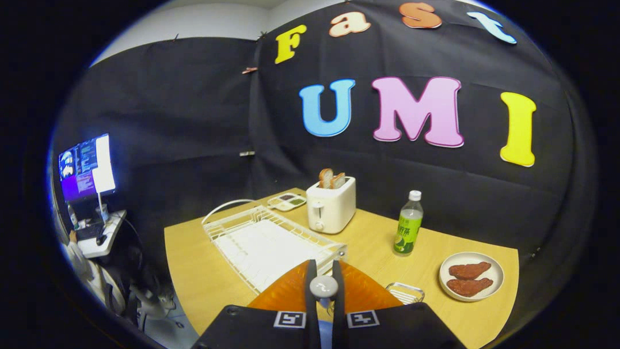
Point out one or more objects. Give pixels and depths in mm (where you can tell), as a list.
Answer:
- dish rack (267,245): 541 mm
- spoon (324,285)
- worktop (369,243): 508 mm
- orange plate (276,295): 75 mm
- small wire basket (406,291)

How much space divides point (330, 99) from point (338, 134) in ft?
0.642

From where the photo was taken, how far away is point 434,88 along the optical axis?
1.634 ft

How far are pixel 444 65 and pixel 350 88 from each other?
1.389 ft

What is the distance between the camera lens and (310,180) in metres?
0.990

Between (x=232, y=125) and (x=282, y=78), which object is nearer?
(x=282, y=78)

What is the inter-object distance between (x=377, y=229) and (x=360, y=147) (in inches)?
15.11

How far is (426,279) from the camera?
0.312 meters

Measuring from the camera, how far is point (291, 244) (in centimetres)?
53.7

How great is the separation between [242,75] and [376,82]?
3.014 ft

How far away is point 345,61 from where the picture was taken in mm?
702

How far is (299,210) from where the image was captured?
783 millimetres

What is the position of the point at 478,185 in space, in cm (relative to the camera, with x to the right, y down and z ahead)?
(58.2, 3.4, 46.1)

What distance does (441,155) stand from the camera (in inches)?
21.37

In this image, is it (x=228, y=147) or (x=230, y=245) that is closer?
(x=230, y=245)

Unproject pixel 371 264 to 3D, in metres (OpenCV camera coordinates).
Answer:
(0.154, 0.264, 0.411)

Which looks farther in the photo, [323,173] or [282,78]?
[282,78]

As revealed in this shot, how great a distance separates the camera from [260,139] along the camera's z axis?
3.828 feet
